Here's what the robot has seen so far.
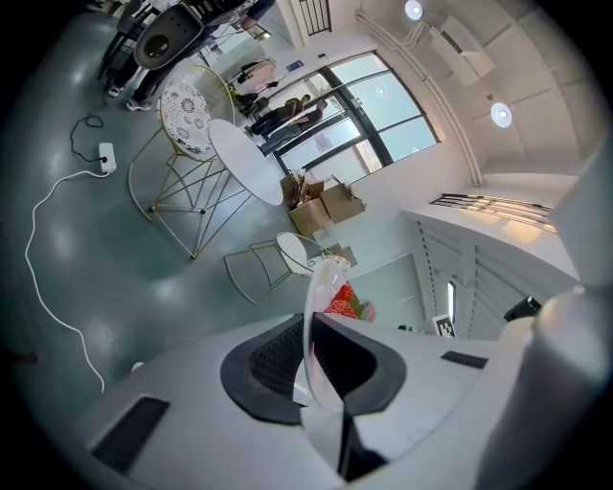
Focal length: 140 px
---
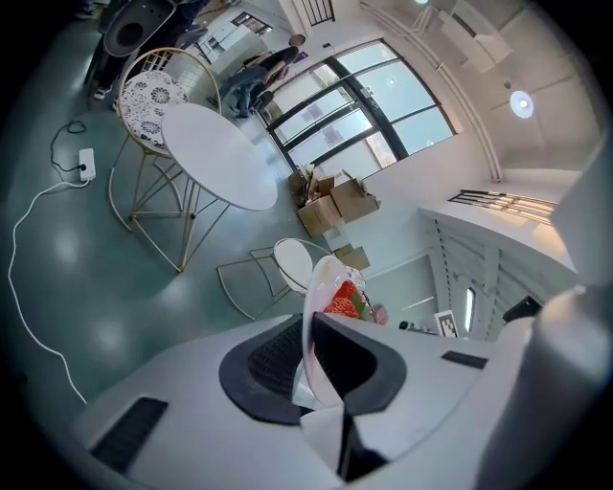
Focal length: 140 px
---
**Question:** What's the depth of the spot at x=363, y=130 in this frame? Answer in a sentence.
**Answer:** The distance between the camera and the spot at x=363, y=130 comes out to 2.86 m.

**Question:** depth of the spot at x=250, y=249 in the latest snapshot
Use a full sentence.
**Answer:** Relative to the camera, the spot at x=250, y=249 in the latest snapshot sits at a depth of 1.25 m.

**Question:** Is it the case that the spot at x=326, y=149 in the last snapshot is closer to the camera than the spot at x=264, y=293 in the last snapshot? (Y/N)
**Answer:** N

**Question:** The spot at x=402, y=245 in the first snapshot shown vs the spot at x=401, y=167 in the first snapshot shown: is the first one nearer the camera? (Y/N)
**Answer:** N

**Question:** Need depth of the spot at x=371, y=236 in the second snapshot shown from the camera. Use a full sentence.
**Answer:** The spot at x=371, y=236 in the second snapshot shown is at a depth of 3.38 m.

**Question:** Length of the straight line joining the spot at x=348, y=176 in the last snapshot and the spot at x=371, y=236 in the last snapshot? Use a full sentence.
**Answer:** The 3D distance between the spot at x=348, y=176 in the last snapshot and the spot at x=371, y=236 in the last snapshot comes to 1.55 m.

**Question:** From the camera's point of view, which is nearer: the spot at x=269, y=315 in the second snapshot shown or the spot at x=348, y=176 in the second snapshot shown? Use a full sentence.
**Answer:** Of the spot at x=269, y=315 in the second snapshot shown and the spot at x=348, y=176 in the second snapshot shown, the lower depth value goes to the spot at x=269, y=315 in the second snapshot shown.

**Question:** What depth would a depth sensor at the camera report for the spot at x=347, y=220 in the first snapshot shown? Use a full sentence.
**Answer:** The distance from the camera to the spot at x=347, y=220 in the first snapshot shown is 3.63 m.

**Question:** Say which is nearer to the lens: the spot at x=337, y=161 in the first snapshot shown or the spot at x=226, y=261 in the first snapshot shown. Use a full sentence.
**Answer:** Between the spot at x=337, y=161 in the first snapshot shown and the spot at x=226, y=261 in the first snapshot shown, the one closer to the camera is the spot at x=226, y=261 in the first snapshot shown.

